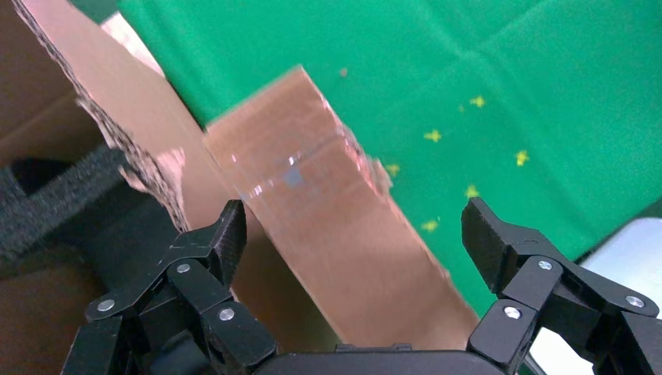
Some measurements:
Question: Quick check: how far is the spot at (443,175) from the spot at (267,30)? Report lengths in millimeters. A rough figure will do. Say it as you would aloud.
Answer: Two hundred fifty-three millimetres

Question: the camera and the spot at (407,69) less than 200 millimetres apart?
Answer: No

Question: Estimate depth: the spot at (443,175). Report lengths in millimeters. A rough figure will do. Say it as you would aloud.
Answer: Three hundred eighty-three millimetres

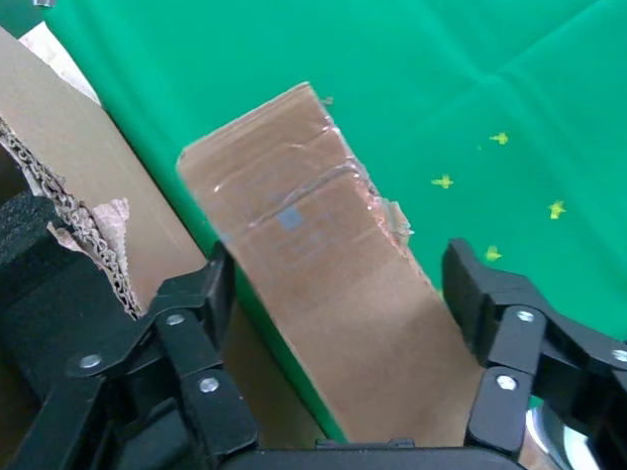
Question: Quick check: how far is the spot at (89,61) from the spot at (96,296)? Report lengths in millimeters. A rough figure will do. Say it as you would aloud.
Answer: Two hundred millimetres

Question: the camera and the spot at (433,81) less than 600 millimetres apart?
Answer: Yes

Question: Estimate depth: the spot at (96,296). Report lengths in millimeters. A rough figure will do. Say it as you would aloud.
Answer: Three hundred eighty-two millimetres

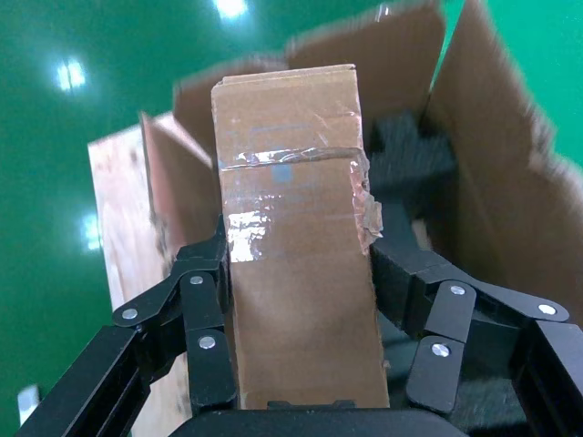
Question: Quick check: how far is the spot at (84,276) from the spot at (7,22)? Report lengths in millimeters. A rough figure will do. Say it as you would aloud.
Answer: Four hundred forty-nine millimetres

Question: the camera and the spot at (127,185) less than 1200 millimetres apart?
Answer: Yes

Question: Estimate depth: the spot at (41,252). Report lengths in millimeters. A rough figure will do. Say it as you would aloud.
Answer: Five hundred fifty-one millimetres

